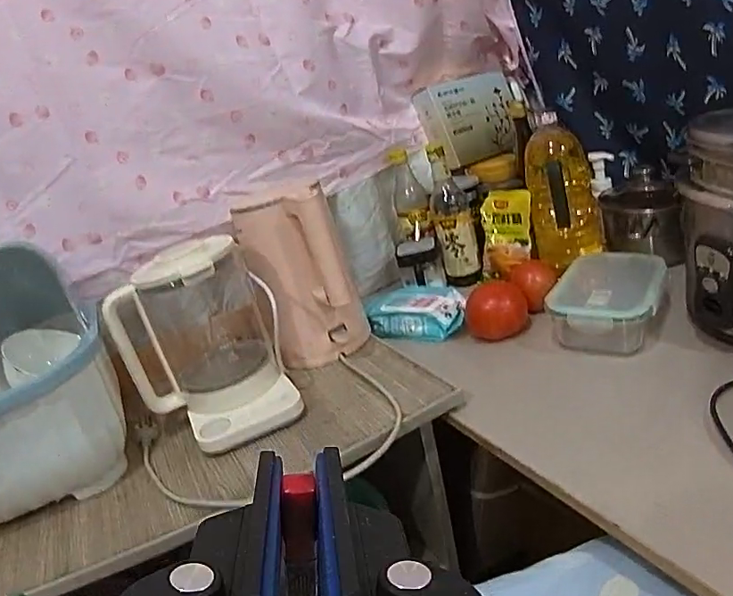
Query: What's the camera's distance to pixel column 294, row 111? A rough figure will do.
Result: 868 mm
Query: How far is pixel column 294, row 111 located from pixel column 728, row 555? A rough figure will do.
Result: 838 mm
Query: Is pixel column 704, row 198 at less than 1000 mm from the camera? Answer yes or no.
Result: yes
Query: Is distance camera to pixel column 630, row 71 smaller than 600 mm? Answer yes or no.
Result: no
